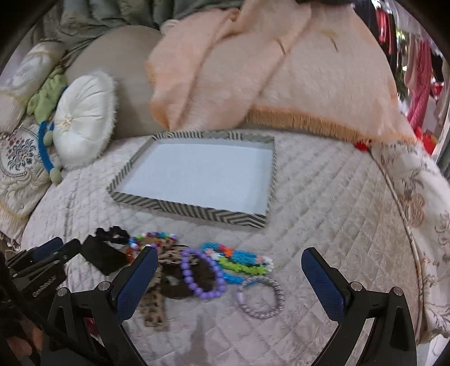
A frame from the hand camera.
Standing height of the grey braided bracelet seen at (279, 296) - 1.9 centimetres
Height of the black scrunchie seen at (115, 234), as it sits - 3.4 centimetres
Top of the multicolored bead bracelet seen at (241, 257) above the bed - 2.0 centimetres
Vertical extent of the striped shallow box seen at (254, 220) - 3.3 centimetres
